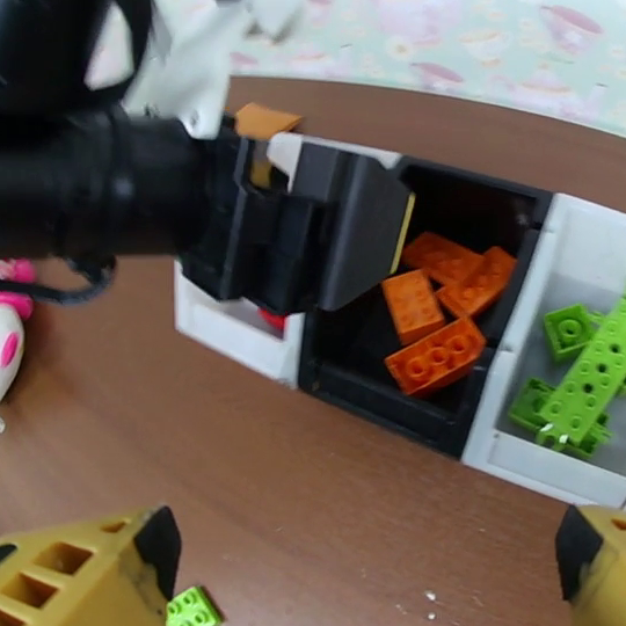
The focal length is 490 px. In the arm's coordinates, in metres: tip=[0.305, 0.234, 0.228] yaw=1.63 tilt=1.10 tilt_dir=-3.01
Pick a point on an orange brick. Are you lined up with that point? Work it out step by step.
Orange brick: at (446, 261)
Going straight down, the gripper lands at: (433, 578)
Gap right in the image ≈ 0.022 m
Gap up in the image ≈ 0.223 m
Image right, in the arm's axes = (cos(yaw), sin(yaw)) = (cos(1.63), sin(1.63)) = (-0.059, 0.998)
Image up, in the arm's axes = (-sin(yaw), cos(yaw)) = (-0.998, -0.059)
Move = gap right × image right + gap up × image up = 0.022 × (-0.059, 0.998) + 0.223 × (-0.998, -0.059) = (-0.224, 0.009) m
Target = tip + move = (0.305, 0.234) + (-0.224, 0.009) = (0.081, 0.243) m
Length of the move = √((-0.224)² + 0.009²) = 0.224 m
Lined up (within 0.02 m)? 0.224 ≥ 0.02, so no
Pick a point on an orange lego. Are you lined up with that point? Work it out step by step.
Orange lego: at (417, 315)
Going straight down, the gripper lands at: (433, 578)
Gap right in the image ≈ -0.002 m
Gap up in the image ≈ 0.178 m
Image right, in the arm's axes = (cos(yaw), sin(yaw)) = (cos(1.63), sin(1.63)) = (-0.059, 0.998)
Image up, in the arm's axes = (-sin(yaw), cos(yaw)) = (-0.998, -0.059)
Move = gap right × image right + gap up × image up = -0.002 × (-0.059, 0.998) + 0.178 × (-0.998, -0.059) = (-0.178, -0.012) m
Target = tip + move = (0.305, 0.234) + (-0.178, -0.012) = (0.127, 0.222) m
Length of the move = √((-0.178)² + (-0.012)²) = 0.178 m
Lined up (within 0.02 m)? 0.178 ≥ 0.02, so no
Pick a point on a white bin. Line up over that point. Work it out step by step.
White bin: at (591, 246)
Going straight down, the gripper lands at: (433, 578)
Gap right in the image ≈ 0.127 m
Gap up in the image ≈ 0.204 m
Image right, in the arm's axes = (cos(yaw), sin(yaw)) = (cos(1.63), sin(1.63)) = (-0.059, 0.998)
Image up, in the arm's axes = (-sin(yaw), cos(yaw)) = (-0.998, -0.059)
Move = gap right × image right + gap up × image up = 0.127 × (-0.059, 0.998) + 0.204 × (-0.998, -0.059) = (-0.211, 0.115) m
Target = tip + move = (0.305, 0.234) + (-0.211, 0.115) = (0.094, 0.349) m
Length of the move = √((-0.211)² + 0.115²) = 0.240 m
Lined up before the move (within 0.02 m)? 0.240 ≥ 0.02, so no
